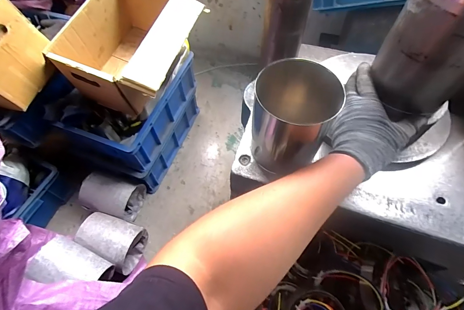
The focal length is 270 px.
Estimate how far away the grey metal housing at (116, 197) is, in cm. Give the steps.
Edge pixels: (80, 187), (142, 205)
True size ~ 21.0 cm
Apparent size = sqrt((142 - 80)**2 + (205 - 187)**2) = 65 px
Depth = focal length * true size / apparent size = 270 * 21.0 / 65 = 87.2 cm
